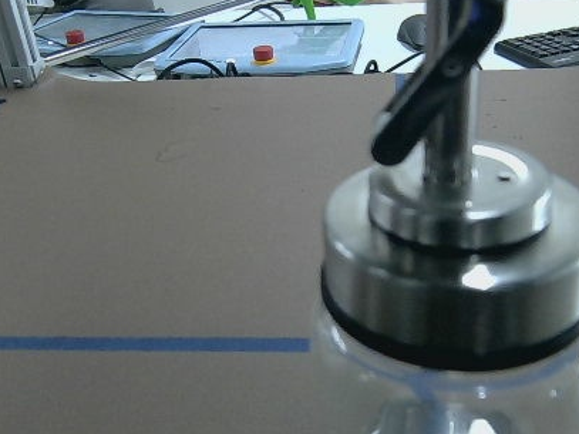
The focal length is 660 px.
> farther from camera: the spot at pixel <561, 37> or the spot at pixel <111, 292>?
The spot at pixel <561, 37> is the farther one.
> What's the distance from my viewpoint to the spot at pixel <307, 140>?
It's about 54.6 cm away.
> So how far is the spot at pixel <519, 17> from the spot at pixel <111, 292>?
Just about 100.2 cm.
> What's the depth to the spot at pixel <519, 17>?
Its depth is about 115.3 cm.
> Compare the depth of the spot at pixel <383, 17> and the spot at pixel <383, 185>. Which is farther?
It's the spot at pixel <383, 17>.
> Tell me if the spot at pixel <195, 413> is nearer to the camera than 21 cm.
No.
